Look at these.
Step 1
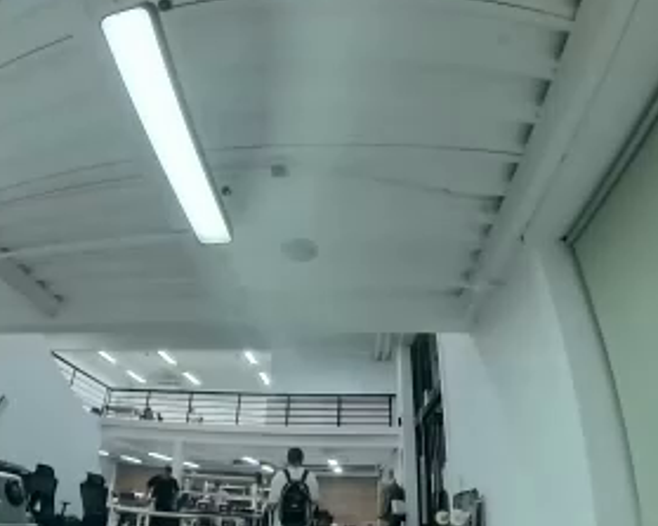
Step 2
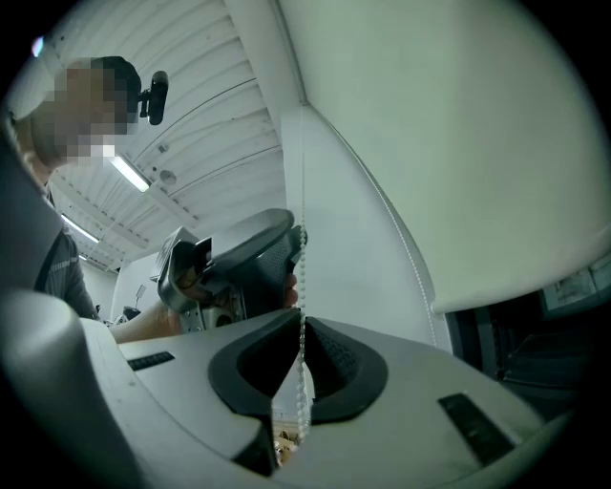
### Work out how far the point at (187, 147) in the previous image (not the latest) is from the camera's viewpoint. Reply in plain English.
The depth of the point at (187, 147) in the previous image (not the latest) is 141 cm.

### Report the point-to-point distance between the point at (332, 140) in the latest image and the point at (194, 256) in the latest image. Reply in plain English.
The 3D distance between the point at (332, 140) in the latest image and the point at (194, 256) in the latest image comes to 53 cm.

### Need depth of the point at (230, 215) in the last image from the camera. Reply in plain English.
From where the picture was taken, the point at (230, 215) in the last image is about 202 cm away.

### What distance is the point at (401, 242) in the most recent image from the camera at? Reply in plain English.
Seen from the camera, the point at (401, 242) in the most recent image lies at a depth of 23 cm.

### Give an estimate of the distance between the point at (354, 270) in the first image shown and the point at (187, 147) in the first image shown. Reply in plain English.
The Euclidean distance from the point at (354, 270) in the first image shown to the point at (187, 147) in the first image shown measures 144 cm.

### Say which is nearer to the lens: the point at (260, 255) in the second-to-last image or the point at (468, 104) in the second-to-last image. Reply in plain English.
Of the point at (260, 255) in the second-to-last image and the point at (468, 104) in the second-to-last image, the lower depth value goes to the point at (468, 104) in the second-to-last image.

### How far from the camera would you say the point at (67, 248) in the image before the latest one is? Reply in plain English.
The camera depth at the point at (67, 248) in the image before the latest one is 240 cm.

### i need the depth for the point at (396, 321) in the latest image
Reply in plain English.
The distance from the camera to the point at (396, 321) in the latest image is 17 cm.

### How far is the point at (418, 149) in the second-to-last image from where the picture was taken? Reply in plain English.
Measured from the camera, the point at (418, 149) in the second-to-last image is 174 cm away.

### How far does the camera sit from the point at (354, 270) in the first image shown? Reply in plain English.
The image puts the point at (354, 270) in the first image shown at a depth of 253 cm.

